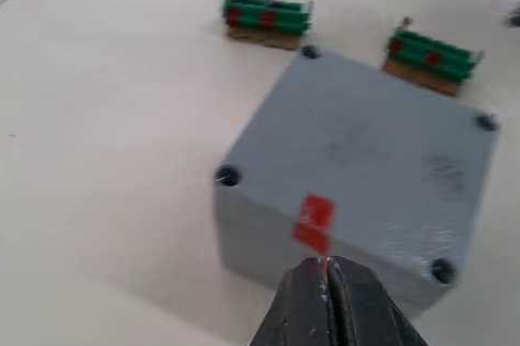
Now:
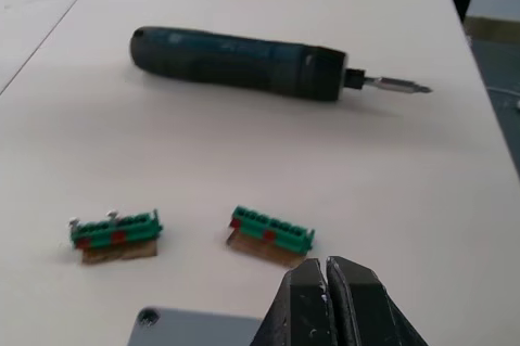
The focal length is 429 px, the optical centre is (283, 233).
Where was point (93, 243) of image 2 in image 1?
[242, 18]
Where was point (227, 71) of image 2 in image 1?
out of view
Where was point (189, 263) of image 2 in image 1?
hidden
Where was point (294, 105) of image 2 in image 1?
out of view
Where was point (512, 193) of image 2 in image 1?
out of view
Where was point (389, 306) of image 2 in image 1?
on the gripper
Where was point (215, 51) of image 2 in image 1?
out of view
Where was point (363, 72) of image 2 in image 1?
out of view
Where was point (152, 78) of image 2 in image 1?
out of view
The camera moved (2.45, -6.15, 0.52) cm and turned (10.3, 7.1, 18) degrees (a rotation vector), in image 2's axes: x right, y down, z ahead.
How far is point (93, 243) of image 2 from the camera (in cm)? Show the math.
Same point in image 1: (242, 18)
Lens distortion: small
Without the rotation = (242, 18) rotated by (-10.3, -7.1, -18) degrees = (142, 132)
Disparity in y = 132 - 243 = -111 px
Pixels from centre = 132 - 233 = -101 px
Depth = (focal length · move down - pixels from centre · move ahead) / disparity = (429 · (-6.15) - (-101) · 0.52) / (-111) = (-2638.35 - (-52.52)) / (-111) = -2585.83 / (-111) = 23.3 cm
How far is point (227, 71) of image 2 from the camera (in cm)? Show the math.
Same point in image 1: out of view, so can't triangulate
Depth by eye ≈ 33.5 cm
